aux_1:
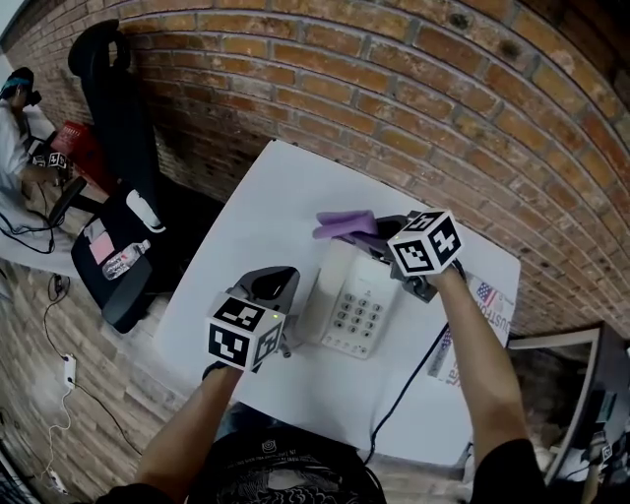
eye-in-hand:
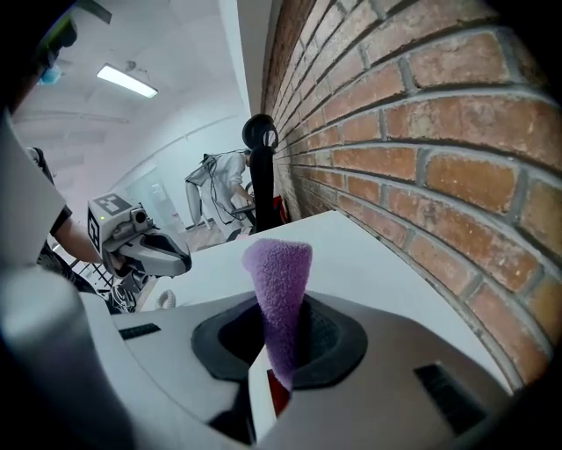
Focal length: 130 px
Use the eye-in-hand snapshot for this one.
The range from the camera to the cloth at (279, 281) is 59 mm.
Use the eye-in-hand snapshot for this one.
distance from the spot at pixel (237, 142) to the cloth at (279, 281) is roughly 3299 mm
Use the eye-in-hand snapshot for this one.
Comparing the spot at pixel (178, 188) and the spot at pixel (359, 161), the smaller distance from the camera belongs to the spot at pixel (359, 161).
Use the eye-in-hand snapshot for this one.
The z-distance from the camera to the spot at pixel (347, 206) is 338 mm.
